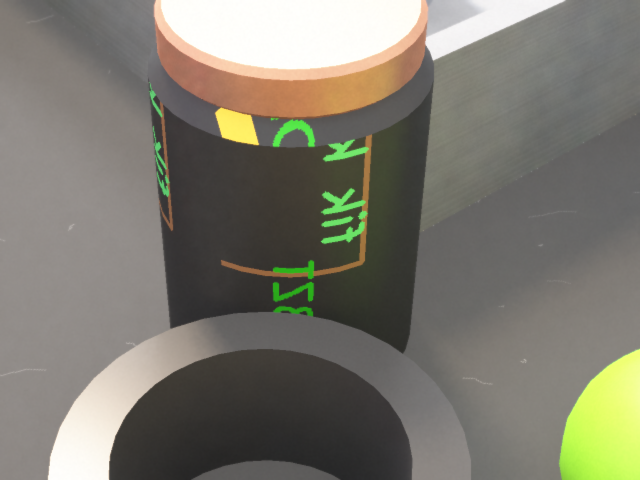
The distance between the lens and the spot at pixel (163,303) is 409 millimetres.
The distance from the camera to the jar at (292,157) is 303 millimetres.
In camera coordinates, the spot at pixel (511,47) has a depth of 417 millimetres.
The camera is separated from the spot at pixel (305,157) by 303 millimetres.
